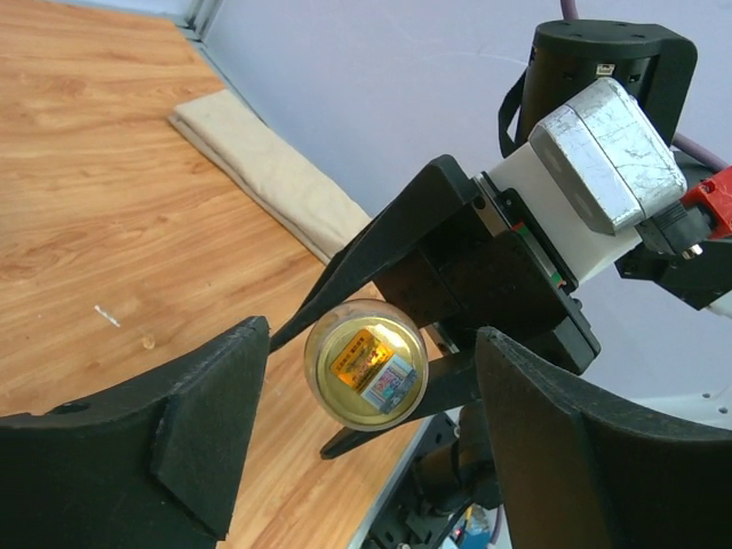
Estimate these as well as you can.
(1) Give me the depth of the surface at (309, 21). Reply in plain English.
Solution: 70 cm.
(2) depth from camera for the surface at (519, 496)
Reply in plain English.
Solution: Maybe 11 cm.
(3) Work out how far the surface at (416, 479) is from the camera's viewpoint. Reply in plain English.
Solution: About 48 cm.
